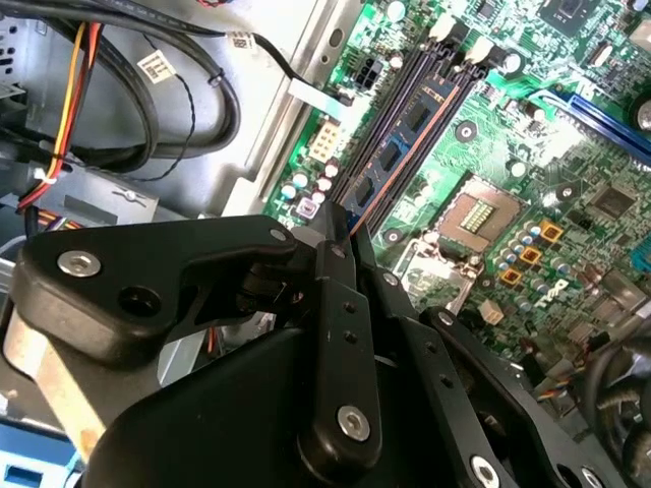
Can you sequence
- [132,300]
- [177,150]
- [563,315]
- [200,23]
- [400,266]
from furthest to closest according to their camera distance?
1. [563,315]
2. [400,266]
3. [177,150]
4. [200,23]
5. [132,300]

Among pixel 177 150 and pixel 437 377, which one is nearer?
pixel 437 377

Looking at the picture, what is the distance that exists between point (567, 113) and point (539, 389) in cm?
18.7

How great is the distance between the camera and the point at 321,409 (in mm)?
63

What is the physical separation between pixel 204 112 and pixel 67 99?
78mm

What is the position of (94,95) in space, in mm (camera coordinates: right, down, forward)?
(-129, -83, 224)

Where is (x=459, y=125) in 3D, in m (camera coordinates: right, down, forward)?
(0.073, -0.064, 0.219)

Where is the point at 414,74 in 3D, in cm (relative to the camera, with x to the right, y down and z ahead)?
(4.5, -8.5, 20.1)

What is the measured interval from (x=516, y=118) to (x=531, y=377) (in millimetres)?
188

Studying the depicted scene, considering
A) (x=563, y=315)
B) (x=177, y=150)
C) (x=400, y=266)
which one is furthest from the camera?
(x=563, y=315)

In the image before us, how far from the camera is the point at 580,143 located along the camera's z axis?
0.223 metres

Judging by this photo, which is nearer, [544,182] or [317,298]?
[317,298]

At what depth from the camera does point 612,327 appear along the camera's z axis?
0.273m

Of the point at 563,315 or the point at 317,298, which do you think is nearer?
the point at 317,298

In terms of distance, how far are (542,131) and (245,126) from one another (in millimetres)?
167

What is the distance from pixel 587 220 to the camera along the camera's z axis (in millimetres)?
238

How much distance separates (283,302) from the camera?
11.5cm

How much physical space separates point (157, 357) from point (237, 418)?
0.065 feet

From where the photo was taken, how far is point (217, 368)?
0.070 meters

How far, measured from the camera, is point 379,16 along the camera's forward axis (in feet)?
0.636

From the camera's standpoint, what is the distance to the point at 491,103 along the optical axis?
0.213 metres

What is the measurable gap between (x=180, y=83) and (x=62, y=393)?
199 mm

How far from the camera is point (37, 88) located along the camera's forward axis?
0.223 m
